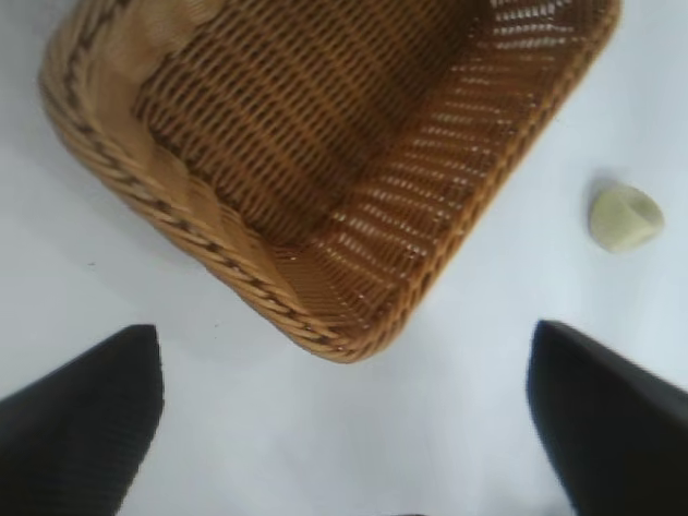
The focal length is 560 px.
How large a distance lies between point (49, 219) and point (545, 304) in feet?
1.21

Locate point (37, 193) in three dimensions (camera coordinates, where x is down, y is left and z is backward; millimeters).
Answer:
(-32, 150, -279)

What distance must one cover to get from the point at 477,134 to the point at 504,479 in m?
0.31

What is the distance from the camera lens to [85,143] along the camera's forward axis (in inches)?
7.57

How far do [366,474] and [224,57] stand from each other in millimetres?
292

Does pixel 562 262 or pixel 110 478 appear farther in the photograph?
pixel 562 262

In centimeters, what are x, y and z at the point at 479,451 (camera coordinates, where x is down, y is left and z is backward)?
(15.5, -10.9, -45.6)

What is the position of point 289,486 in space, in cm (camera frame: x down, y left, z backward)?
(15.0, 3.6, -37.6)

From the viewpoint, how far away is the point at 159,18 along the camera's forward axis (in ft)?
0.77

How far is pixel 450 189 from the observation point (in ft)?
0.99

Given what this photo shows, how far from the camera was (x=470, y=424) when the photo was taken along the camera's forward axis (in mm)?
447

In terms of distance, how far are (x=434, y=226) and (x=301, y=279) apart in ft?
0.25

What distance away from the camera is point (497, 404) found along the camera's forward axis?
45.8 cm

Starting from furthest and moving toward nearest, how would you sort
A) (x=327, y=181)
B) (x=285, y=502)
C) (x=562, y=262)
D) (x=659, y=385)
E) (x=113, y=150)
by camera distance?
1. (x=562, y=262)
2. (x=285, y=502)
3. (x=327, y=181)
4. (x=113, y=150)
5. (x=659, y=385)

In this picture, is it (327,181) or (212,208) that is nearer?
(212,208)

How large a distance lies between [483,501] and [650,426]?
432 millimetres

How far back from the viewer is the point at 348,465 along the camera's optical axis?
39.6 centimetres

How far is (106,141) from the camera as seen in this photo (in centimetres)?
19.5

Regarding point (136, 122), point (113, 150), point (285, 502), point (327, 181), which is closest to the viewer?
point (113, 150)

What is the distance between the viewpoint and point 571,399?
105 mm

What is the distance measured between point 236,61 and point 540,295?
1.002ft

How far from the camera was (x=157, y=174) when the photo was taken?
0.786 ft

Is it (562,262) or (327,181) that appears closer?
(327,181)
